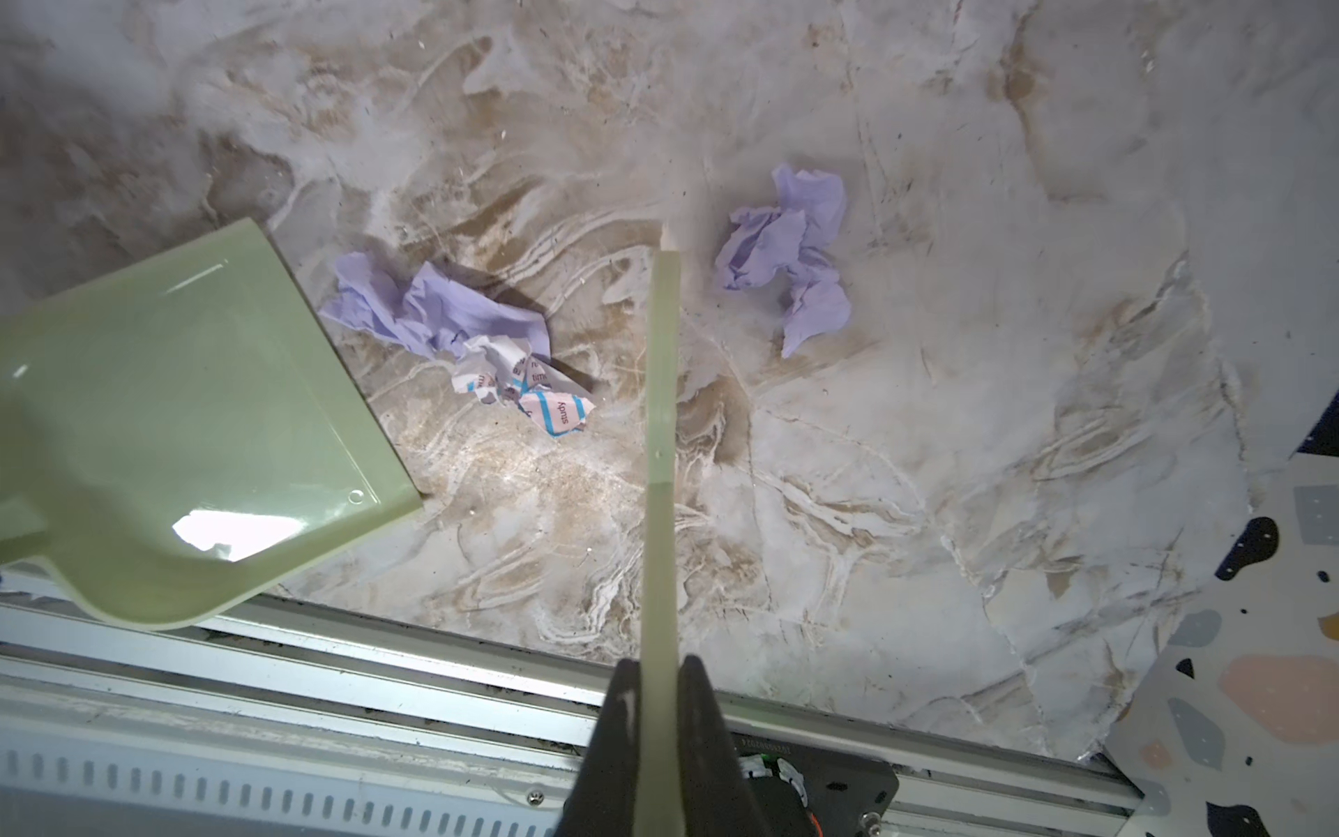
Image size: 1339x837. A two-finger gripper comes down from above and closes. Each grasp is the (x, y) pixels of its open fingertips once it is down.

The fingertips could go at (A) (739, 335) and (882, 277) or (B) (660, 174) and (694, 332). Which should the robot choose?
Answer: A

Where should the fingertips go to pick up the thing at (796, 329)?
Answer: [[695, 281], [861, 216]]

